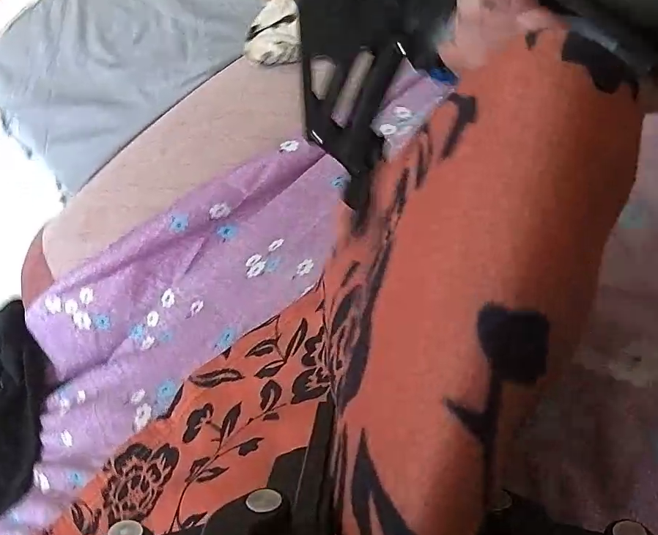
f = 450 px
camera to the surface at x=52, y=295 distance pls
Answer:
Approx. 53.1cm.
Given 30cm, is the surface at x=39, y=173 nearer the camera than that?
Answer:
No.
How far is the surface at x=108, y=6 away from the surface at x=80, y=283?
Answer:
Approx. 47.2cm.
